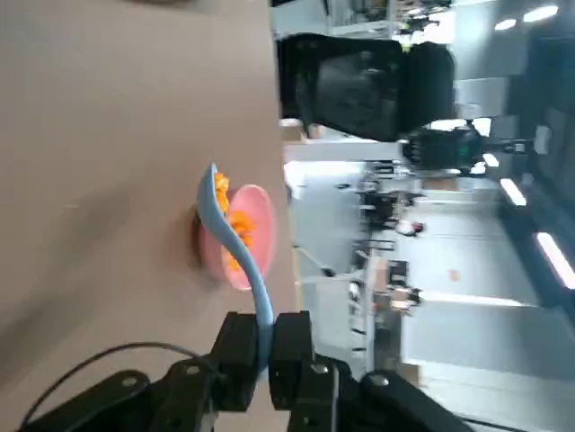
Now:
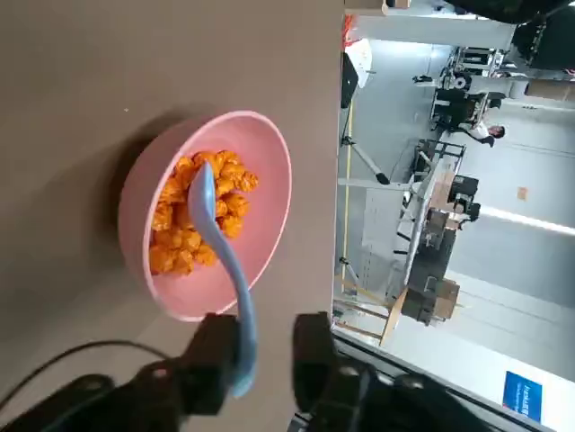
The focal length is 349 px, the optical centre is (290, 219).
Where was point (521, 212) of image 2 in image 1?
[457, 292]
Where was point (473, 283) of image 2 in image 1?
[434, 368]
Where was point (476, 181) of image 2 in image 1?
[406, 262]
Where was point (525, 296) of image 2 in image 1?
[484, 371]
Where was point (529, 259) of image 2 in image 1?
[477, 334]
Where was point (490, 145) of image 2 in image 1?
[416, 237]
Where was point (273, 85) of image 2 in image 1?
[253, 182]
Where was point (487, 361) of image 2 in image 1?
out of view
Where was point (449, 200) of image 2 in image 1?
[388, 282]
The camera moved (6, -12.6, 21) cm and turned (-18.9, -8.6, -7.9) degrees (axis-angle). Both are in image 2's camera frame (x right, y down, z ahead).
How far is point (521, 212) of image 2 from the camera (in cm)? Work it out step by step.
Match in image 1: (457, 292)
Lens distortion: small
With the camera's turn undone = (457, 292) rotated by (18.9, 8.6, 7.9) degrees = (517, 204)
Parallax in y = 204 - 212 = -8 px, too small to triangulate
Depth ≈ 583.8 cm
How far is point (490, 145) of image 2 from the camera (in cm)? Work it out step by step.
Match in image 1: (416, 237)
Lens distortion: small
With the camera's turn undone = (416, 237) rotated by (18.9, 8.6, 7.9) degrees = (489, 140)
Parallax in y = 140 - 145 = -5 px, too small to triangulate
Depth ≈ 670.6 cm
